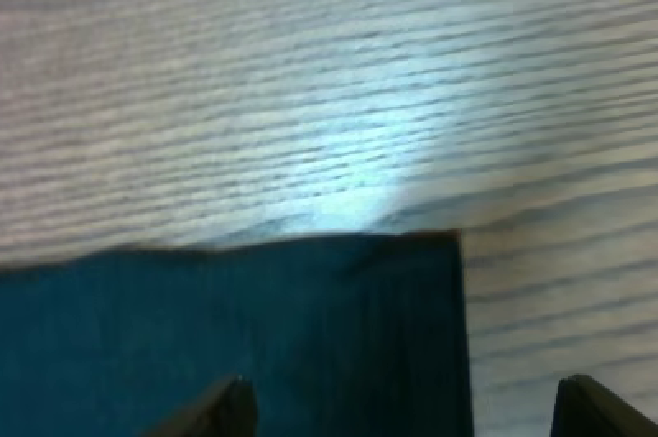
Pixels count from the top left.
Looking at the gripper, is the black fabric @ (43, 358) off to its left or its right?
left

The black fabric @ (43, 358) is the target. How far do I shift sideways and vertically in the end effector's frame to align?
123 mm to the left and 52 mm down

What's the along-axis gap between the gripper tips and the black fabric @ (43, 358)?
70 mm

